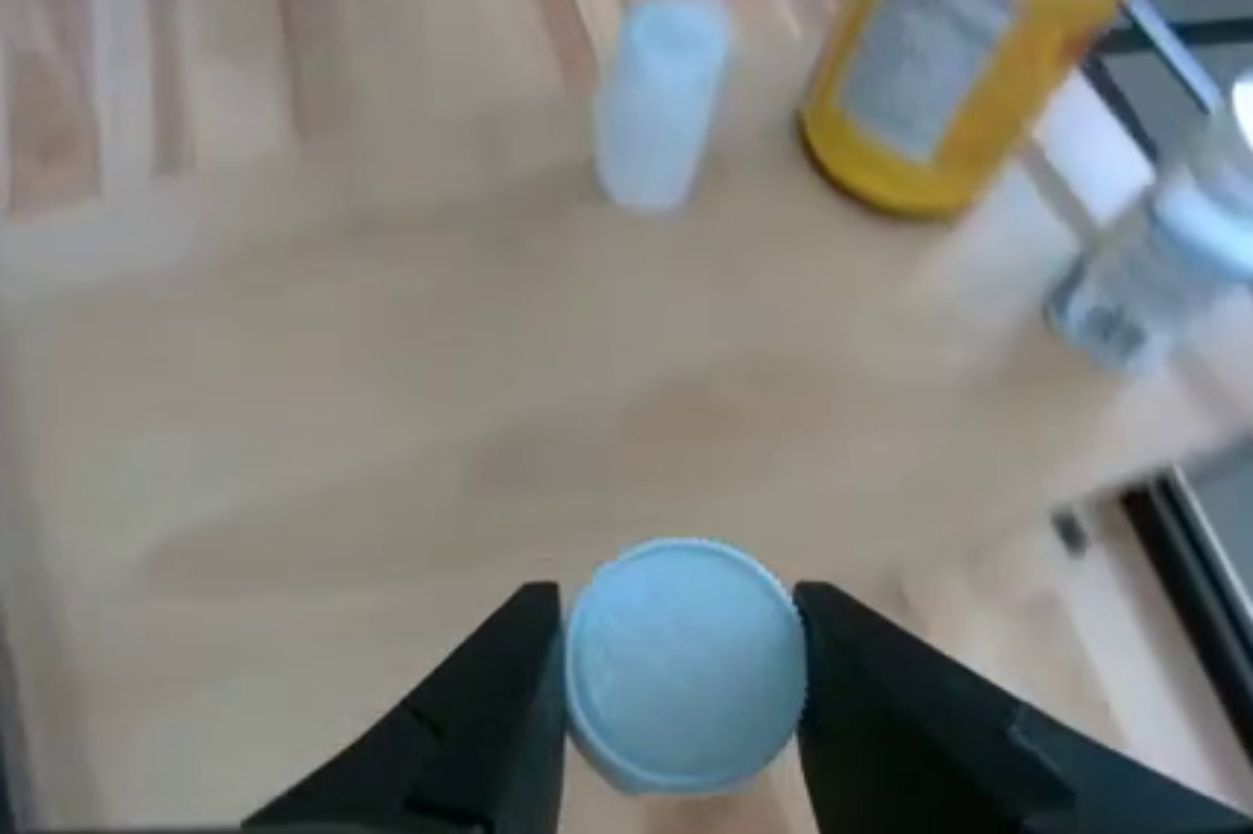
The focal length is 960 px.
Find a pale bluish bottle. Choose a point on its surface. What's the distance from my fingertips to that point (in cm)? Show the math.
Where the fingertips would meet: at (708, 644), depth ≈ 10.9 cm
Pale bluish bottle: at (685, 665), depth ≈ 10.0 cm
Ahead = object depth − fingertip depth = 10.0 − 10.9 = -0.9 cm
Right of the fingertips ≈ -0.3 cm
Down from the fingertips ≈ 0.1 cm
Straight-line distance = √(ahead² + right² + down²) = √((-0.9)² + (-0.3)² + 0.1²) = 1.0 cm
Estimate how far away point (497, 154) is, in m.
0.31
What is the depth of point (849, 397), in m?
0.29
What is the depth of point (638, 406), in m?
0.28
